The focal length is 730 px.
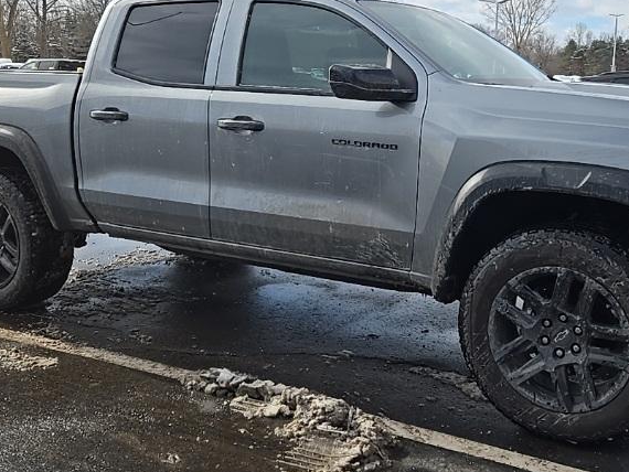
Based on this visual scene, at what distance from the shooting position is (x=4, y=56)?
3938 centimetres

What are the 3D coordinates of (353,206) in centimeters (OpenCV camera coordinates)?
(19, -14, 341)

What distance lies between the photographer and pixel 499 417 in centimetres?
334

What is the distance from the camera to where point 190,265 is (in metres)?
6.00

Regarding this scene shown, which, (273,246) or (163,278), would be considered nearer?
(273,246)

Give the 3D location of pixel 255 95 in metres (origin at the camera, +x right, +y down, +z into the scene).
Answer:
(-0.30, -0.72, 3.72)

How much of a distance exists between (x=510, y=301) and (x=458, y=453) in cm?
65

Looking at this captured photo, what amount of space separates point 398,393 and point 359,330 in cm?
95

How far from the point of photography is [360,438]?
3.11m

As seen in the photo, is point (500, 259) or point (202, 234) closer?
point (500, 259)

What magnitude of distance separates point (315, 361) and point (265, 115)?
1336mm

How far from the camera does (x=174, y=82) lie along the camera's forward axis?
4051mm

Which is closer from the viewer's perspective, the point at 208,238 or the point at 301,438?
the point at 301,438

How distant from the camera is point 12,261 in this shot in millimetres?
4775

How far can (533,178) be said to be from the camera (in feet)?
9.48

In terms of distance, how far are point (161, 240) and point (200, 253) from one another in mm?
274

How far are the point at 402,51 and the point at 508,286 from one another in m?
1.19

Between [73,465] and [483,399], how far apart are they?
180cm

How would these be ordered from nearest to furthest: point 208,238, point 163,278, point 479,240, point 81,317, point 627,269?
point 627,269
point 479,240
point 208,238
point 81,317
point 163,278

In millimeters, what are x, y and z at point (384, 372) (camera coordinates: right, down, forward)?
(371, 704, 3862)

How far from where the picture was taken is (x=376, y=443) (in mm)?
3078

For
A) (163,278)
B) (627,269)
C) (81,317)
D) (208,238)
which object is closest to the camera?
(627,269)

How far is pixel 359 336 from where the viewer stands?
173 inches
